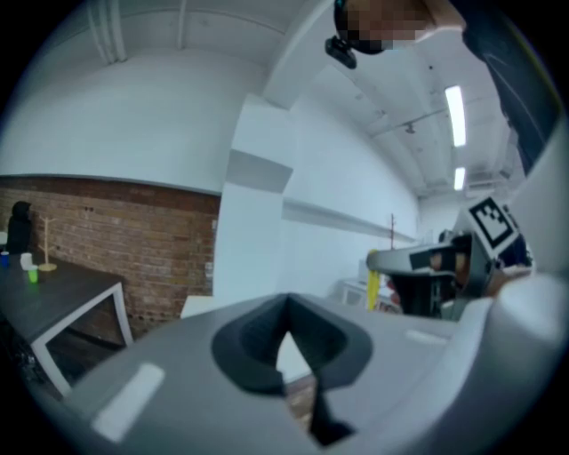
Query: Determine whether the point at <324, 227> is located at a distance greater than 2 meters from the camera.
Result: No.
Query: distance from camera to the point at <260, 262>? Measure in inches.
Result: 33.2 inches.
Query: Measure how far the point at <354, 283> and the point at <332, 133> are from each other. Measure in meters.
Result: 1.686 meters.
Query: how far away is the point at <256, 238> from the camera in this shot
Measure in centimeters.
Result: 83.6 centimeters.
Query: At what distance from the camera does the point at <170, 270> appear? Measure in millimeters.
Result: 722 millimeters.
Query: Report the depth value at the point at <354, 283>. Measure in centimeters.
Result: 124.2 centimeters.
